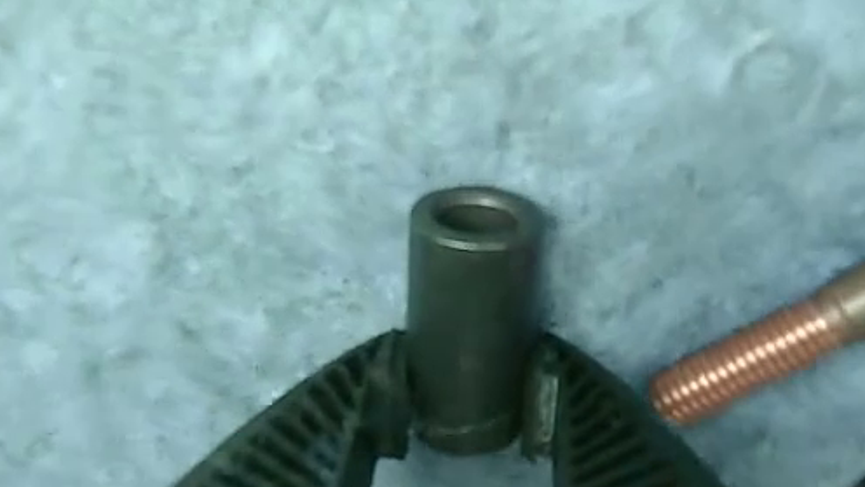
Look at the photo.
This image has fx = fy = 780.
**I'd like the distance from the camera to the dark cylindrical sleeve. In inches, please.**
About 3.9 inches

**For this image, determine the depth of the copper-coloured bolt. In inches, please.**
About 4.2 inches

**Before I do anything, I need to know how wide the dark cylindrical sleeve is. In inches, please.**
About 0.7 inches

